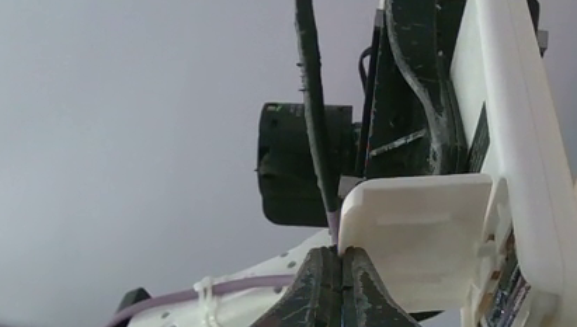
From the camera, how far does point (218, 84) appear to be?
0.722 metres

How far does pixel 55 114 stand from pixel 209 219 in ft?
0.718

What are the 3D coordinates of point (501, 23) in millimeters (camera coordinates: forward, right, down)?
(173, 63, -41)

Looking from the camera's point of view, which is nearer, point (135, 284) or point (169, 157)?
point (169, 157)

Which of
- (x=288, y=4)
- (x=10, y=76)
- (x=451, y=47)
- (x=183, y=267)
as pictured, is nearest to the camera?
(x=451, y=47)

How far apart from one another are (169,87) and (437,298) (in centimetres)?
61.4

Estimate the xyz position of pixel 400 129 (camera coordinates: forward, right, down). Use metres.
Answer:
(0.244, 0.046, -0.014)

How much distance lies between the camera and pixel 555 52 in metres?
0.677

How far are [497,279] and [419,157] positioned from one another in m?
0.104

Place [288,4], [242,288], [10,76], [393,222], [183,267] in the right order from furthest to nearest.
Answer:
[183,267]
[10,76]
[288,4]
[242,288]
[393,222]

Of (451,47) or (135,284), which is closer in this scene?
(451,47)

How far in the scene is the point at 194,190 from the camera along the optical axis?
0.766 meters

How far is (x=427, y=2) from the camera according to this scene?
0.252 metres

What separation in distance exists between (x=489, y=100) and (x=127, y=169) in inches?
25.89

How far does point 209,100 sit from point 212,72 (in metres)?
0.033

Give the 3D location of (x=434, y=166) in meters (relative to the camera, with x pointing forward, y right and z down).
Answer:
(0.180, 0.044, 0.001)

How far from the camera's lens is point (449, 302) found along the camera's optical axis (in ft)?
0.505

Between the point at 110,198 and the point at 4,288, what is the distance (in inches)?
7.80

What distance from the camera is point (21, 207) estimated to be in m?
0.793

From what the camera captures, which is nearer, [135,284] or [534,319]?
[534,319]

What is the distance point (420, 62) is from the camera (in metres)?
0.229

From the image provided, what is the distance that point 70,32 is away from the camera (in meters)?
0.718

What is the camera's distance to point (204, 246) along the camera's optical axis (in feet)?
2.589
